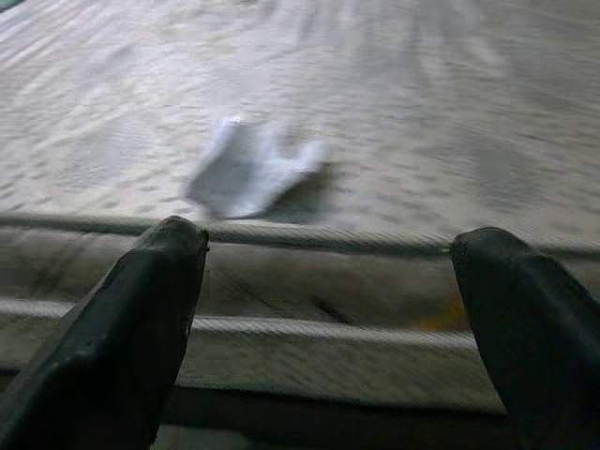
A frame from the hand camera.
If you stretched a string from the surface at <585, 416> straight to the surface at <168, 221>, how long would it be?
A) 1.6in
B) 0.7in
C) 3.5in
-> C) 3.5in
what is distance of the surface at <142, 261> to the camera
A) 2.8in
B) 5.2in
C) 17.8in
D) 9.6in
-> A) 2.8in
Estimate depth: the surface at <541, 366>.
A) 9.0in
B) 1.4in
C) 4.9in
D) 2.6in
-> D) 2.6in
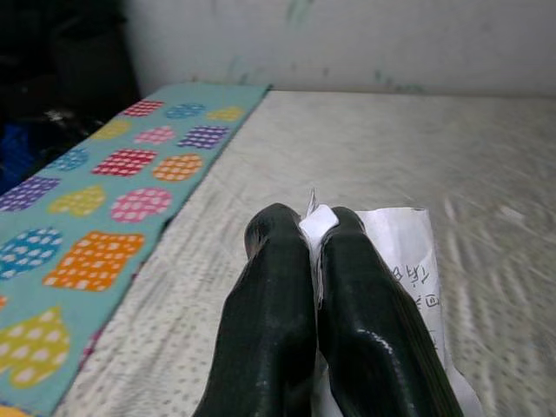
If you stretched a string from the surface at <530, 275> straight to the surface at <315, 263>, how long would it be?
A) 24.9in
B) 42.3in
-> A) 24.9in
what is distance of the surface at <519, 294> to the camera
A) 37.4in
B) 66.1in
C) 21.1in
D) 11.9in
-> C) 21.1in
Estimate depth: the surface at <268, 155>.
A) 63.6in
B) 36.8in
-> B) 36.8in
